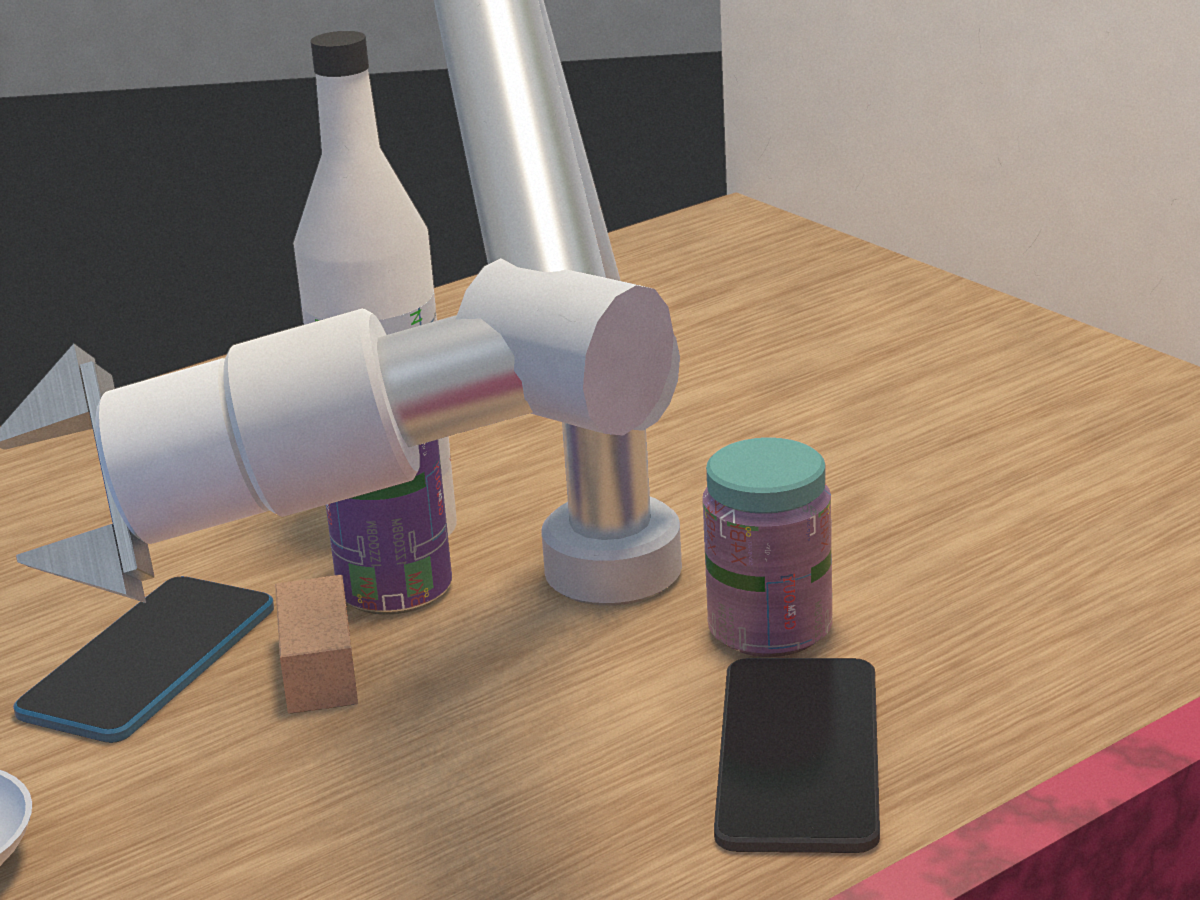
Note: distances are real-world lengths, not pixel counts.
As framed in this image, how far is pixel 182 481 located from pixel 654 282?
837mm

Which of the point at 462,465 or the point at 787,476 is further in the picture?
the point at 462,465

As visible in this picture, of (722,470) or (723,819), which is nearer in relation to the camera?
(723,819)

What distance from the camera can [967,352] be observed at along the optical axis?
150.4 cm

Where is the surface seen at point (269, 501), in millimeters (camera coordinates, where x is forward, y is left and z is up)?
(858, 129, -20)

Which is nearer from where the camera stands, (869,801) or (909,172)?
(869,801)

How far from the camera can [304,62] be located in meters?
4.403

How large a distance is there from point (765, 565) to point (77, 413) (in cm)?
39.9

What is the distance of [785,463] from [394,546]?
8.82 inches

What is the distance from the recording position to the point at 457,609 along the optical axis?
1.233 m

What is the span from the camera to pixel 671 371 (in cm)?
119.9

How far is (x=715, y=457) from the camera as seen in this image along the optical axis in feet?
3.792

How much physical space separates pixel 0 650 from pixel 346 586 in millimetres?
195

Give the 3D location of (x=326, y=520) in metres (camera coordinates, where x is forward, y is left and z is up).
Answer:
(1.338, 0.167, -0.043)

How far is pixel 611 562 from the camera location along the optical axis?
1.210 meters

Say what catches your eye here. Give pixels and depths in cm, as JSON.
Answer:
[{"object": "jar", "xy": [768, 547], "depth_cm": 113.2}]

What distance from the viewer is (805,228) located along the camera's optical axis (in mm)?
1734

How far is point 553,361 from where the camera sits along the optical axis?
0.838 metres
